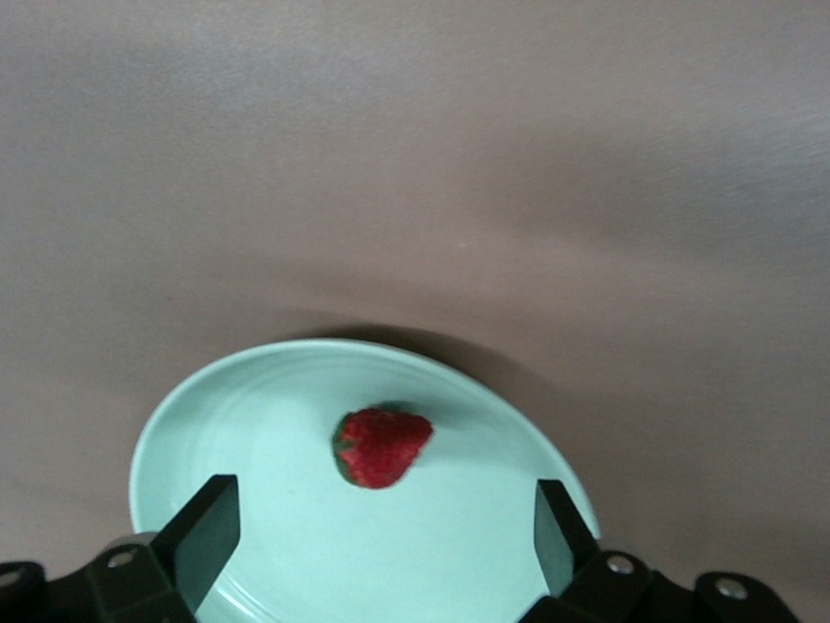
- the plate at [258, 390] forward separation from the fingertips along the tool axis: 1.8 inches
- the plate at [258, 390] left-right relation to gripper: Left
- Vertical direction from the gripper axis to the plate at [258, 390] in wrist view: Up
